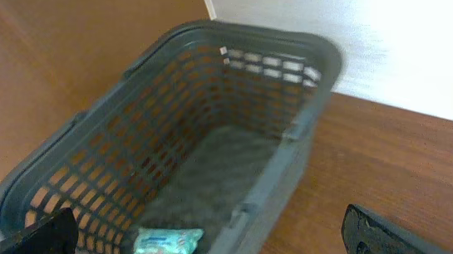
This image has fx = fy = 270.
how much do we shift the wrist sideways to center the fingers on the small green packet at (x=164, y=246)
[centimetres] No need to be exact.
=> Around 8 cm to the left.
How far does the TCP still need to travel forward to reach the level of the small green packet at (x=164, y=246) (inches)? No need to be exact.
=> 10 in forward.
